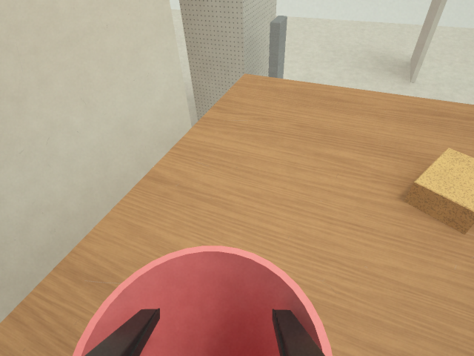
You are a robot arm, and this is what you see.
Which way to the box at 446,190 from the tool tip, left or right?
For the box at 446,190, it's right.
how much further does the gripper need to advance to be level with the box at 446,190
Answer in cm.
Around 14.4 cm to go.
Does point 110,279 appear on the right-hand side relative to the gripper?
Nope
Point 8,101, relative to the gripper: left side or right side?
Should be left.
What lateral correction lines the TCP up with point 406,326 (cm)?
From here, 12.7 cm right.
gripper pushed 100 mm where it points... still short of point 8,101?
Yep
